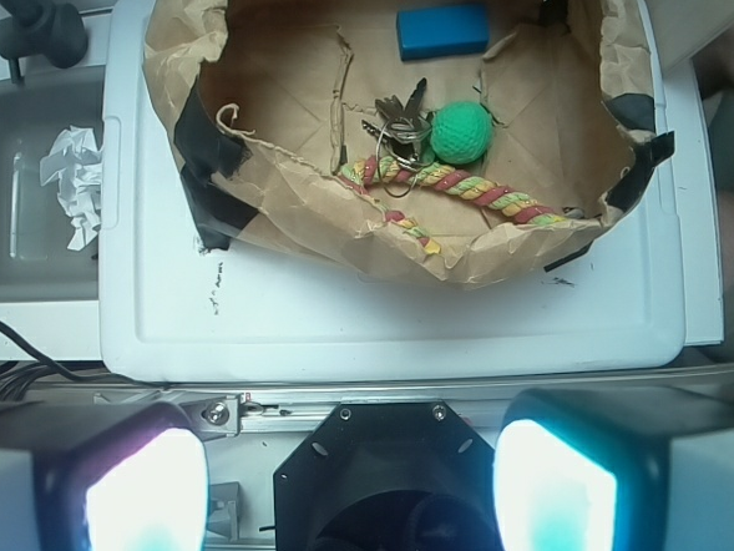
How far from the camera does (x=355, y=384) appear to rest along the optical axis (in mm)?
275

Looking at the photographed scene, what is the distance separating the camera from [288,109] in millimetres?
283

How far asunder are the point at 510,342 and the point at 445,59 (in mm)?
203

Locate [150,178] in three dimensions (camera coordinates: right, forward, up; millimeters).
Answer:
(-153, 278, 69)

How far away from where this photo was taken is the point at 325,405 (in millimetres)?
272

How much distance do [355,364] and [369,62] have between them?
0.693 feet

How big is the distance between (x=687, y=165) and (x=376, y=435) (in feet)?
0.967

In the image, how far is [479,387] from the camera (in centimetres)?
27.9

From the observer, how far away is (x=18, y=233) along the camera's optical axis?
0.991 ft

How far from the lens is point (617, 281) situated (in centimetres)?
28.8

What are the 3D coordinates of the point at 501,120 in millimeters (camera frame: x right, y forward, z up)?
(94, 290, 108)

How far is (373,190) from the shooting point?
0.924 ft

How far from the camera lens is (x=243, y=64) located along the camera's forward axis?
283 mm

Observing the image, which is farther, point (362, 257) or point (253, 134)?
point (253, 134)

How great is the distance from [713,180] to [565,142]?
0.124 meters

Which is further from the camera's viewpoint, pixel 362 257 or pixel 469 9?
pixel 469 9

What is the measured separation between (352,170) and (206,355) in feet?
0.517

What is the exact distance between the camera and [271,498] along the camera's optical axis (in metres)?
0.267

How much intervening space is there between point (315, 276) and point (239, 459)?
13.5 centimetres

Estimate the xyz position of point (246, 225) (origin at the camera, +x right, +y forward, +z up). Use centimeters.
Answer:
(-6.4, 21.7, 2.7)
